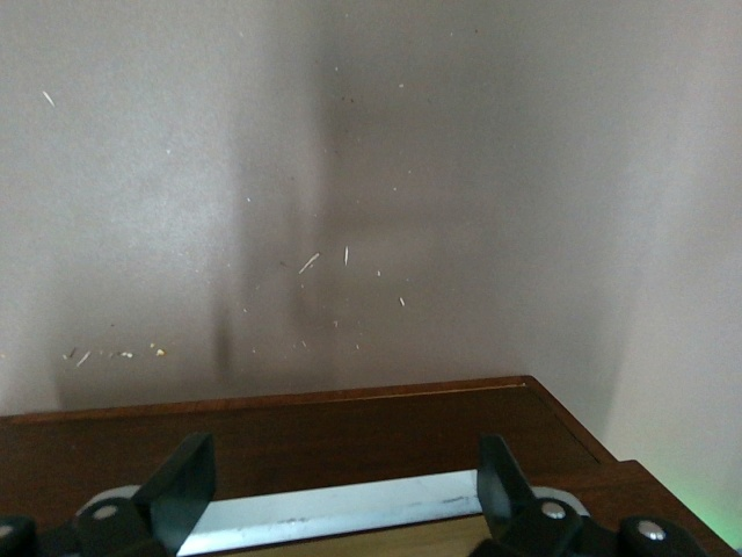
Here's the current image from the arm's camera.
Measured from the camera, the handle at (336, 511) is 6.9 inches away.
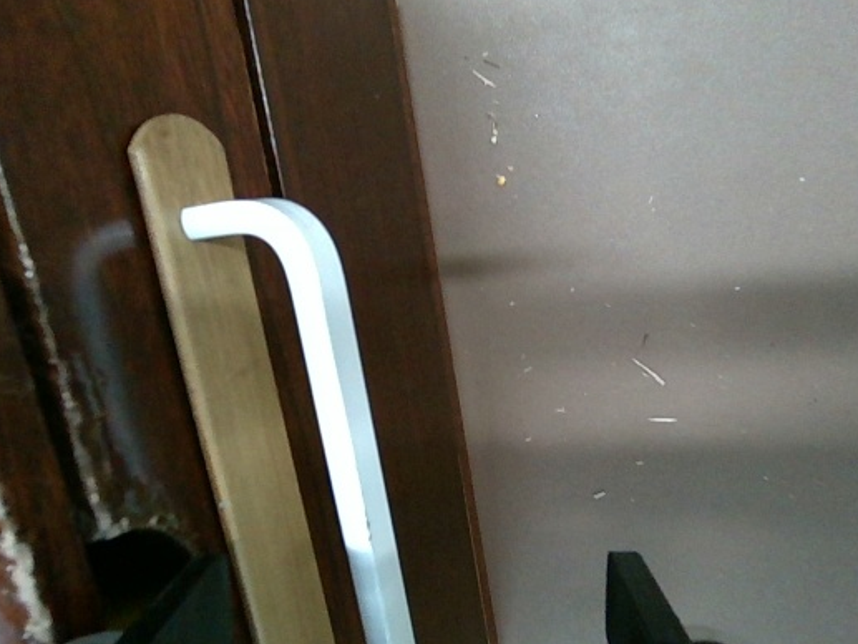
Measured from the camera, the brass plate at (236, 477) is 6.0 inches away.
